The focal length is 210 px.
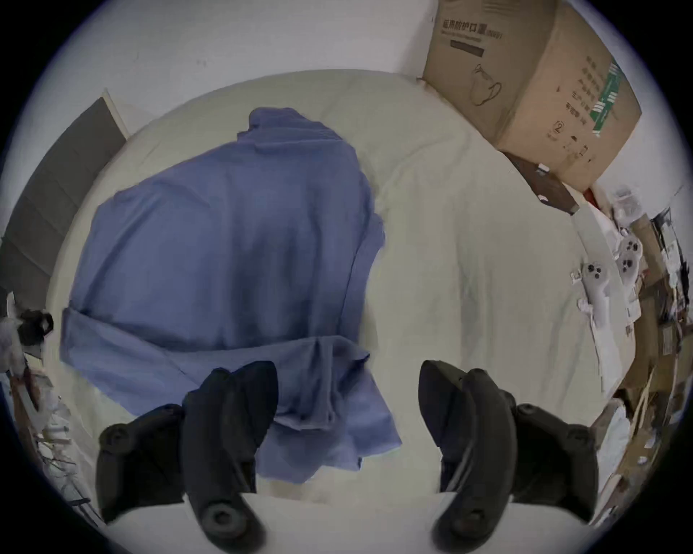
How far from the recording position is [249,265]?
185 mm

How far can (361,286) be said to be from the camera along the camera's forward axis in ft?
0.603

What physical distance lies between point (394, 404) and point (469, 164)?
1.204 ft

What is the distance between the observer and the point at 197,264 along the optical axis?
18.4 centimetres

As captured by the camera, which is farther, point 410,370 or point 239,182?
point 239,182

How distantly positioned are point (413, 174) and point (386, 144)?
78 millimetres

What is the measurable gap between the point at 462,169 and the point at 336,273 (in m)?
0.270

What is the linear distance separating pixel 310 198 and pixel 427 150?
0.719 feet

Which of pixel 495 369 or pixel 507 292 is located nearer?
pixel 495 369

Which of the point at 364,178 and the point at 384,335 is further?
the point at 364,178

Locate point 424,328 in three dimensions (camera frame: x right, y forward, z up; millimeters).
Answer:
(69, 171, -45)

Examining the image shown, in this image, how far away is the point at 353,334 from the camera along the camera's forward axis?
167 mm

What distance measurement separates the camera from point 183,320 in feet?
0.529

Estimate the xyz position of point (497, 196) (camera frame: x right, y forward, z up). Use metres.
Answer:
(0.236, 0.248, 0.127)

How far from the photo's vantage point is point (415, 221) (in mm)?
215

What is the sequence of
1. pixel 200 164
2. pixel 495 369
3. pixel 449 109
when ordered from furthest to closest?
pixel 449 109, pixel 200 164, pixel 495 369

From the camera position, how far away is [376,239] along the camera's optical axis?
202 mm

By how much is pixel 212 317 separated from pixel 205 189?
0.177 meters

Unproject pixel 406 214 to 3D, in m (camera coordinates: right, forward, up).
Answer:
(0.068, 0.219, 0.072)

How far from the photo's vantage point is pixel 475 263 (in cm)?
19.8

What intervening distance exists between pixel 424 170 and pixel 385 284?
0.188m

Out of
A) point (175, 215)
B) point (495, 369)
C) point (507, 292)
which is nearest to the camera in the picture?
point (495, 369)

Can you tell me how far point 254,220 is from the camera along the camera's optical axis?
202 mm
